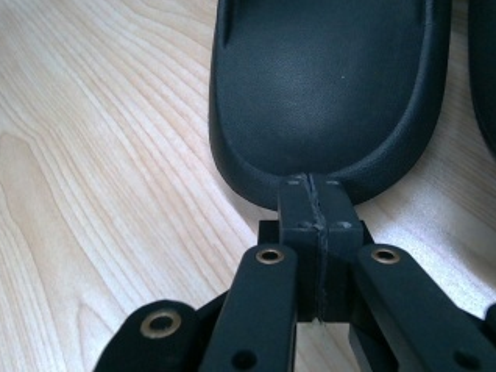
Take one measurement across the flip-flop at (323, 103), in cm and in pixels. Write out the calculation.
Actual size: about 7.7 cm
Opposite edges: (211, 103), (440, 103)
Size in the image = 440 - 211 = 229 px
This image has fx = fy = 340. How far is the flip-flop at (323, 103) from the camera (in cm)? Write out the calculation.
Depth = focal length * actual size / size in the image = 340 * 7.7 / 229 = 11.4 cm
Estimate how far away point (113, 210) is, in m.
0.151
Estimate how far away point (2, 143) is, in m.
0.191
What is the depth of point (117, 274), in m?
0.136
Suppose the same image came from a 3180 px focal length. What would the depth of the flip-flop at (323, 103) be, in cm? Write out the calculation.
Depth = focal length * actual size / size in the image = 3180 * 7.7 / 229 = 106.9 cm
